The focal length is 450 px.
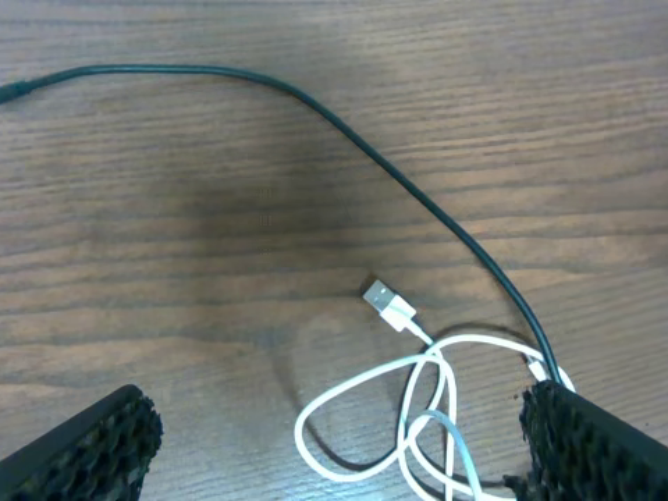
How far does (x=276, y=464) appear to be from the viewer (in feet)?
0.69

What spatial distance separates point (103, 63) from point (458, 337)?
24.0 centimetres

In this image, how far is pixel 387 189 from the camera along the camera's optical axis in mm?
246

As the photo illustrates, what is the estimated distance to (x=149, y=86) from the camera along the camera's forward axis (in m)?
0.25

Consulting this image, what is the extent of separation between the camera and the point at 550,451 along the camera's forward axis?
82 mm

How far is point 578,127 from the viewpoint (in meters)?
0.27

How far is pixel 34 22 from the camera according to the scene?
249mm

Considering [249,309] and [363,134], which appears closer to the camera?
[249,309]

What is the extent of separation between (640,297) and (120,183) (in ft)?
0.94

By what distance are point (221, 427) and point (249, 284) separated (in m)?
0.07

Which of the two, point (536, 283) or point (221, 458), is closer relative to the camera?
point (221, 458)

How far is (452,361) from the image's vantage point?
22.8 centimetres

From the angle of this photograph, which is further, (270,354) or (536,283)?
(536,283)

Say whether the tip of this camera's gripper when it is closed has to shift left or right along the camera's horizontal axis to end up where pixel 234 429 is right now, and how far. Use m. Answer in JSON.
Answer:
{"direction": "left", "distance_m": 0.047}

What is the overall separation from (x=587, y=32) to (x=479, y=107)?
9.8cm

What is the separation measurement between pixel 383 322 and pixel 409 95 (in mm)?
132

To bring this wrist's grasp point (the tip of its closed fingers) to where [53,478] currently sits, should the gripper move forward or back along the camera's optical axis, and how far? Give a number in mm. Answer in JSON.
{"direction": "back", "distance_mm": 30}

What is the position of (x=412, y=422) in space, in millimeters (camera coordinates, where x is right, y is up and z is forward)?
(38, -84, 219)

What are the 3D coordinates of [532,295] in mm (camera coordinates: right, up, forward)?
(106, -24, 240)

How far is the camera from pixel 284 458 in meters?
0.21

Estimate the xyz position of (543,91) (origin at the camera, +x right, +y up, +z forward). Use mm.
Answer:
(127, 97, 272)

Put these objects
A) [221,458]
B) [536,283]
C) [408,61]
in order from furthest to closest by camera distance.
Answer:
1. [408,61]
2. [536,283]
3. [221,458]

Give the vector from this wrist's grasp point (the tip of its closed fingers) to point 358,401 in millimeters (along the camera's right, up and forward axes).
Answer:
(11, -39, 124)

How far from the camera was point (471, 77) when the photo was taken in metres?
0.27

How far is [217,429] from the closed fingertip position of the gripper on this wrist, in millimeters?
136

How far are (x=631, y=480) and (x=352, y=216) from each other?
0.618 feet

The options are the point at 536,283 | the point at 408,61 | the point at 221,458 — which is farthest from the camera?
the point at 408,61
